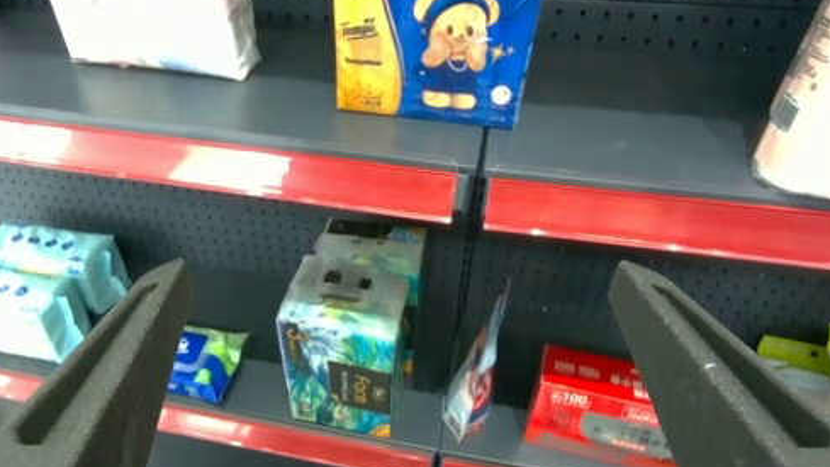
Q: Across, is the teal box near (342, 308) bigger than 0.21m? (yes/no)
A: No.
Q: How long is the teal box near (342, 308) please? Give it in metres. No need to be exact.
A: Around 0.21m.
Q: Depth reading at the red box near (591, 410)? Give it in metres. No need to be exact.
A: Around 0.65m.
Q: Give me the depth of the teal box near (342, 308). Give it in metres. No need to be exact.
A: Around 0.62m.
